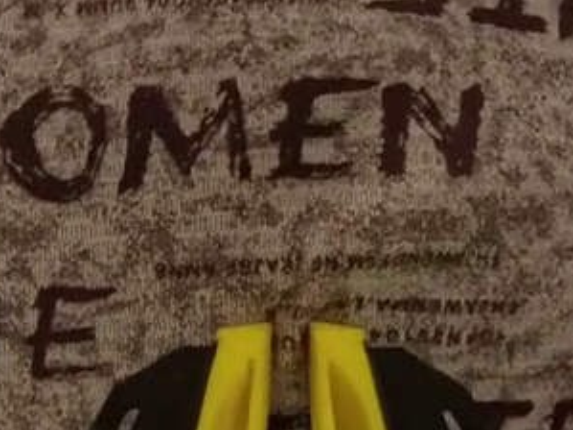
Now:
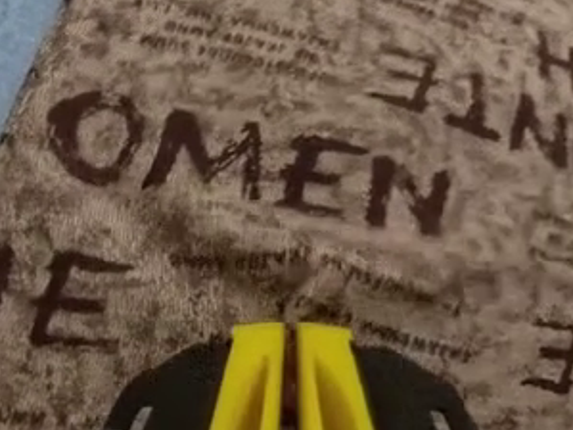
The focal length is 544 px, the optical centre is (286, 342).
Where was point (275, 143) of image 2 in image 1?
[259, 98]
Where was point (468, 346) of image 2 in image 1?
[514, 296]
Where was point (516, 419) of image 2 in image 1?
[571, 363]
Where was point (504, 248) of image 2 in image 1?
[555, 172]
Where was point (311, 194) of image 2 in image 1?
[311, 153]
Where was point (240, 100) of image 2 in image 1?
[208, 55]
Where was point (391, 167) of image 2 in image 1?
[408, 96]
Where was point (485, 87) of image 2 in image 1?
out of view
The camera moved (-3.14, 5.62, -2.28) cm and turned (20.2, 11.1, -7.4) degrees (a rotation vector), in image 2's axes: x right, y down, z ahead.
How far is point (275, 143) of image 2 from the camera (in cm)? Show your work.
Match in image 1: (259, 98)
Lens distortion: too large to triangulate
Depth by eye ≈ 19.9 cm
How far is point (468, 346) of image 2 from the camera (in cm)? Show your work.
Match in image 1: (514, 296)
Lens distortion: too large to triangulate
Depth by eye ≈ 21.1 cm
